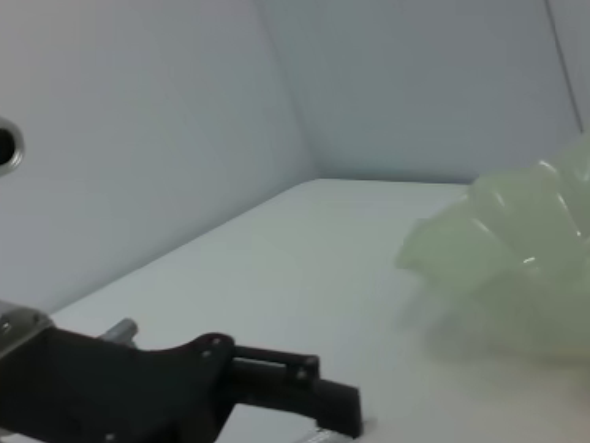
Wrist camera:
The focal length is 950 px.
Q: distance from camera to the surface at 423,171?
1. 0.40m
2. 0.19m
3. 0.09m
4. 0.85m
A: 4.
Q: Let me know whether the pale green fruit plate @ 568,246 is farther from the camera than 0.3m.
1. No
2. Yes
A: 2.
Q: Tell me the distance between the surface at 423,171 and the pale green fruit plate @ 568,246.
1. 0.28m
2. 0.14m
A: 1.
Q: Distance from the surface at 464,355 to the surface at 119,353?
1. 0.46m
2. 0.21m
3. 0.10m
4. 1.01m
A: 2.
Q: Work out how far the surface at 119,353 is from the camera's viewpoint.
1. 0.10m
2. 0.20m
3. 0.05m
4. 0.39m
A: 4.
